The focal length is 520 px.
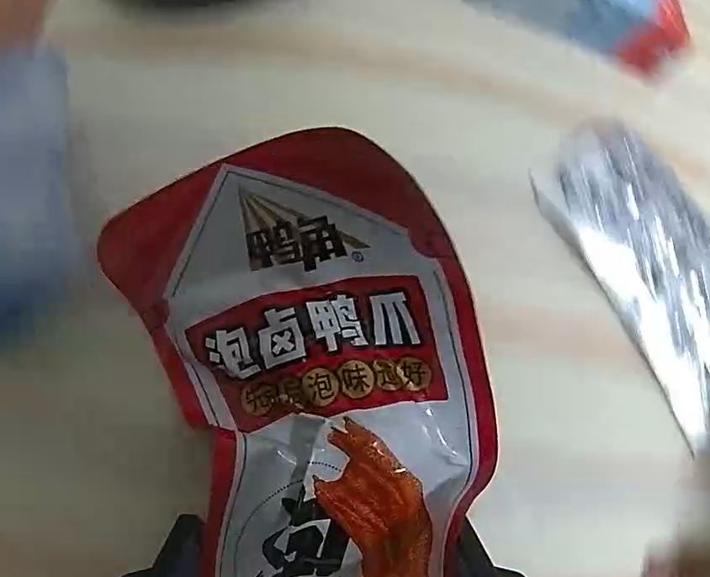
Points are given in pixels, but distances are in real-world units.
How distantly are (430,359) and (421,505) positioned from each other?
0.031 metres

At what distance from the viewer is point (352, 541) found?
0.095 metres

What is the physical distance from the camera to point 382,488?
0.101 meters

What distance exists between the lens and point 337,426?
10.6 centimetres

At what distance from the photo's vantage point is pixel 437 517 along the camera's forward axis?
9.8 cm

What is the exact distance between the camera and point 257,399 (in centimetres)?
11.0

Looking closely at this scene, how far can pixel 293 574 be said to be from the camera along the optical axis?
0.092m

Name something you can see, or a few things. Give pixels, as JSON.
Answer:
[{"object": "striped table", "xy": [527, 97]}]

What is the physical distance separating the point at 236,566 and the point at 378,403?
46 millimetres

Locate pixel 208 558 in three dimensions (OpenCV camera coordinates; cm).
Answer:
(-3.0, 5.5, 9.4)

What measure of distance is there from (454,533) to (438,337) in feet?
0.136

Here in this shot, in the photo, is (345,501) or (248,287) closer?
(345,501)

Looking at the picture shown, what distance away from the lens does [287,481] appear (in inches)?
4.02

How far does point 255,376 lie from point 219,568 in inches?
1.67

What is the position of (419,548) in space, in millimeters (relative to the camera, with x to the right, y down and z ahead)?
(14, 52, 94)

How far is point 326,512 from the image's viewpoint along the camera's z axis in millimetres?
98
